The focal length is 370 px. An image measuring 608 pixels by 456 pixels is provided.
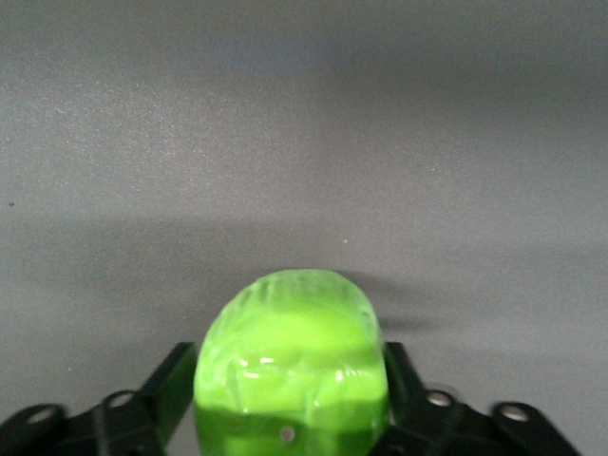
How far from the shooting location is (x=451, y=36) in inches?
6.16

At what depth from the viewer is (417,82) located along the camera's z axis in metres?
0.158

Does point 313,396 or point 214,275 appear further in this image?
point 214,275

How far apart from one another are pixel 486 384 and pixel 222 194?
0.150 metres

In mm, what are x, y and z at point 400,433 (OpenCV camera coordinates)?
(22, 48, 86)

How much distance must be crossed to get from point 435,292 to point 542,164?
0.073m

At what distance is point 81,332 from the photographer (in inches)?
6.65

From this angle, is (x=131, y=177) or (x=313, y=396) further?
(x=131, y=177)

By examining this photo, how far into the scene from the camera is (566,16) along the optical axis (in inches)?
6.13

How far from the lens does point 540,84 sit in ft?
0.518

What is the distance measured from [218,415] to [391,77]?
146mm

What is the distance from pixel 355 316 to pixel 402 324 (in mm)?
53

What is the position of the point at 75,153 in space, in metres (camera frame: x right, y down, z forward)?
(-0.103, -0.034, 0.162)

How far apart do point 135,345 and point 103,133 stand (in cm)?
9.7

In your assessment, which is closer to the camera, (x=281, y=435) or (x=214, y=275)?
(x=281, y=435)

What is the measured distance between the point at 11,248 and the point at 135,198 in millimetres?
62

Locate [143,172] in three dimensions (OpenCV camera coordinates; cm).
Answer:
(-7.2, -2.5, 16.2)

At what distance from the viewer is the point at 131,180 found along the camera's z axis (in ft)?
0.534

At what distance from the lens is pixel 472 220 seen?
0.163 m

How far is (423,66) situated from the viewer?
15.8cm

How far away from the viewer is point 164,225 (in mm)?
164
